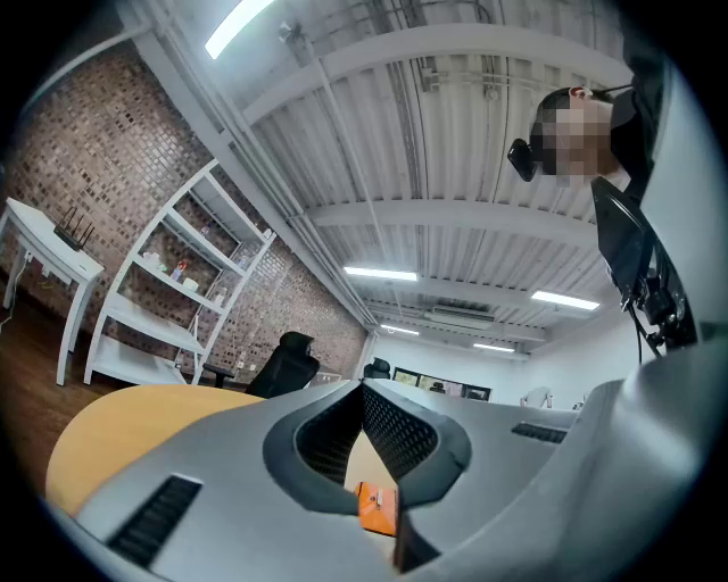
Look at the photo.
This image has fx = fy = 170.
farther object (the point at (425, 268) | the point at (516, 255)): The point at (425, 268).
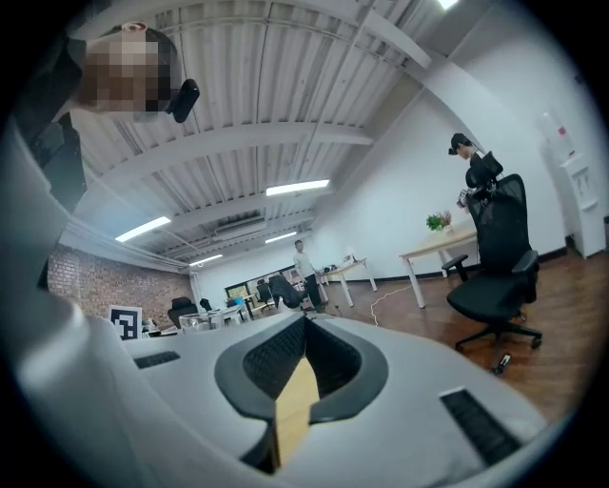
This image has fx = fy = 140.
farther object (the point at (353, 202) | the point at (265, 269)): The point at (265, 269).
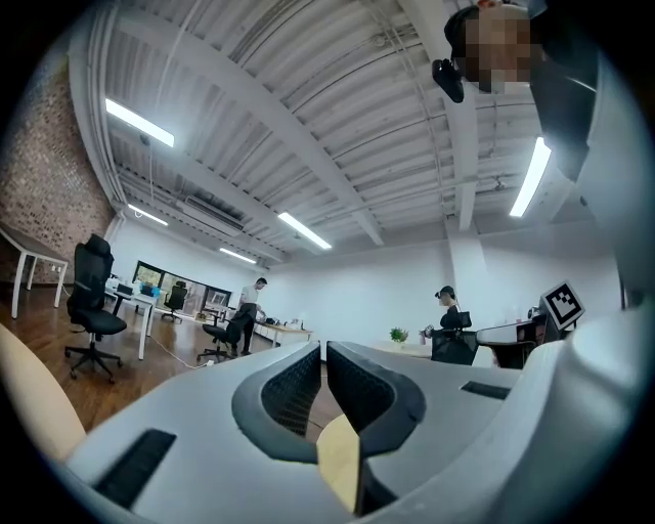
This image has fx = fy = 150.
farther object (the point at (383, 247) | the point at (379, 214)): The point at (383, 247).
